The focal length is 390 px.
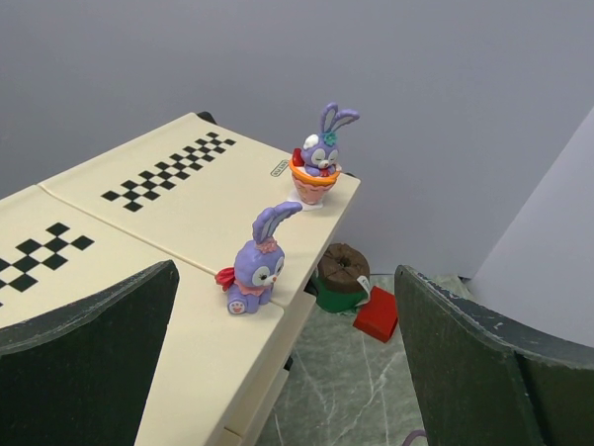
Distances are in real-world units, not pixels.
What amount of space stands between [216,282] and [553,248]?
0.871 metres

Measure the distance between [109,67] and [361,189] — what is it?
1.729 ft

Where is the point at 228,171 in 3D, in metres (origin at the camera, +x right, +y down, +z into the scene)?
(-0.075, -0.056, 0.425)

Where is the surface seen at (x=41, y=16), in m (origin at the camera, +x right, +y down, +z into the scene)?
(-0.399, -0.322, 0.601)

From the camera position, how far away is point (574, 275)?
2.676 feet

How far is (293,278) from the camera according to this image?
0.311 metres

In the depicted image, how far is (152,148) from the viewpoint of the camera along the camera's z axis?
42.3 cm

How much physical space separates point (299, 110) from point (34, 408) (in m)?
0.695

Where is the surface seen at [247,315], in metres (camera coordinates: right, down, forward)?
(-0.035, 0.066, 0.273)

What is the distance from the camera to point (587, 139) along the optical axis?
2.617ft

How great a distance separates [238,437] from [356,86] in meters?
0.584

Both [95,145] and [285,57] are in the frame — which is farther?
[95,145]

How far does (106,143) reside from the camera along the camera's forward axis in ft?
2.444

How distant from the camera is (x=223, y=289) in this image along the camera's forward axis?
0.273 m

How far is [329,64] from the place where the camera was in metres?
0.674

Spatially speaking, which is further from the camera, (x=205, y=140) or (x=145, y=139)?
(x=205, y=140)

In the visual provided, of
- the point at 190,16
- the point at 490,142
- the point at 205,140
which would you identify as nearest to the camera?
the point at 205,140

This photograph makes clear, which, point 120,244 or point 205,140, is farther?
point 205,140

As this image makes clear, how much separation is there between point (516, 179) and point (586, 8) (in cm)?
34.9

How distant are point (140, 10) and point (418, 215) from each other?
69.1 cm

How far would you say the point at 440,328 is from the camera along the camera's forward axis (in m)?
0.099

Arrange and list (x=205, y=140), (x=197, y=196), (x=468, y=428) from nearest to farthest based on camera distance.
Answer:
(x=468, y=428) → (x=197, y=196) → (x=205, y=140)

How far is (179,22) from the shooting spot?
2.045ft
